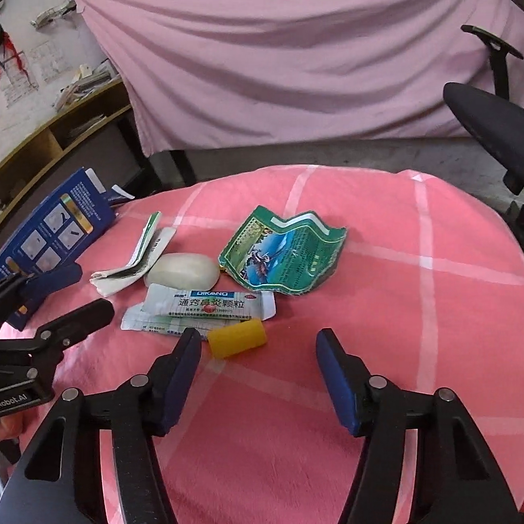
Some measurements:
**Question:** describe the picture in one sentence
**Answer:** Black gripper jaws reach over a pink checked cloth holding a small pile of packets, a pale smooth oval object and a yellow cylinder, with a blue box to the left and a pink sheet hanging behind.

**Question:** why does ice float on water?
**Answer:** Ice is less dense than liquid water, so it floats.

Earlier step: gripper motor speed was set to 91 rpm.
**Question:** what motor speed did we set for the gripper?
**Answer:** 91 rpm

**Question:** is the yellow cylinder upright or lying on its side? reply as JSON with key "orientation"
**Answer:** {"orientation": "lying on its side"}

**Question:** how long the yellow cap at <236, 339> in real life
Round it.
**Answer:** about 3 centimetres

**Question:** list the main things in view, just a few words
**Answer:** green wrapper, white sachets, pale oval object, yellow cylinder, blue box, black chair, gripper

